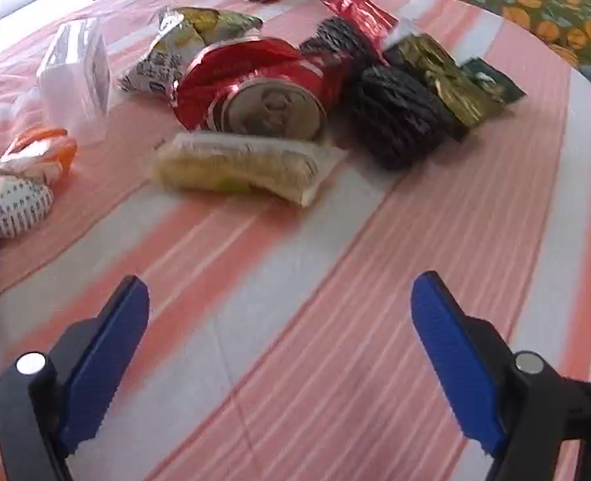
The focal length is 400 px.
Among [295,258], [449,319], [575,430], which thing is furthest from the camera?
[295,258]

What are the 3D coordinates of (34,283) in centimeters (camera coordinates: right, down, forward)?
(-12.4, 2.5, 16.2)

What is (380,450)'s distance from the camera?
4.93 inches

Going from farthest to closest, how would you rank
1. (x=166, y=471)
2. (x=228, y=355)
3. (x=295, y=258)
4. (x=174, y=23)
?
(x=174, y=23), (x=295, y=258), (x=228, y=355), (x=166, y=471)

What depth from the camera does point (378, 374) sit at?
0.14m

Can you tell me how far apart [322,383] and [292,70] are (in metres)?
0.14

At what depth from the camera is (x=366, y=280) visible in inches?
6.62

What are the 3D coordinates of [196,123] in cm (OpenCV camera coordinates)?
(-5.2, -6.1, 19.9)

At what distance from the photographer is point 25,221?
17.6 cm

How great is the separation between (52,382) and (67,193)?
0.16m

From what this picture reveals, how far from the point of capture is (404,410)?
0.13 metres

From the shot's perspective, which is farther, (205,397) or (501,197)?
(501,197)

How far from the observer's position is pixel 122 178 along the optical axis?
0.21 m

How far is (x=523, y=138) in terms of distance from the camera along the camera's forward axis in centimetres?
22.6

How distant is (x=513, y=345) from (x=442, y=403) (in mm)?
41

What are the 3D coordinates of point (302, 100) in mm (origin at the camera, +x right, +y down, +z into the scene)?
(4, -65, 180)

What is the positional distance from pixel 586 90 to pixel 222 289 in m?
0.34

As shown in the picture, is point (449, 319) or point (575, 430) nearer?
point (575, 430)

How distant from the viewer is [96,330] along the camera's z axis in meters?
0.09

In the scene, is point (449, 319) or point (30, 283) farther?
point (30, 283)

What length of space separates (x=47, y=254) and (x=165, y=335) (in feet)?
0.26

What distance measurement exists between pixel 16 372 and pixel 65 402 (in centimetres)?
1.3

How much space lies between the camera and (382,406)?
13.5 cm
